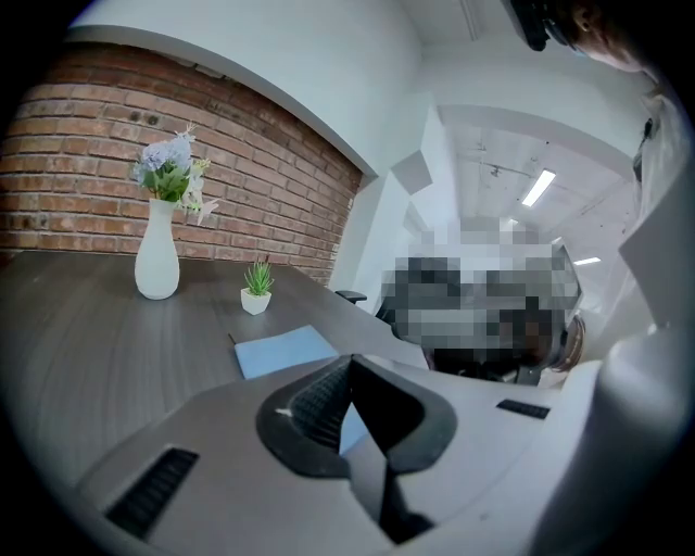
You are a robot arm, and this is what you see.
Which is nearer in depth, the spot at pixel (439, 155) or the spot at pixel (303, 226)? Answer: I'd say the spot at pixel (303, 226).
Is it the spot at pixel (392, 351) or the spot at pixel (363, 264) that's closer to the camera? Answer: The spot at pixel (392, 351).
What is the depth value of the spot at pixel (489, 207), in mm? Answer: I'd say 3484 mm.
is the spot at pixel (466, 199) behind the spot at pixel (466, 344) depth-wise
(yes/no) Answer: Yes.
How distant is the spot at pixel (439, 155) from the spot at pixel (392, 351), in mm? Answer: Just about 1477 mm.
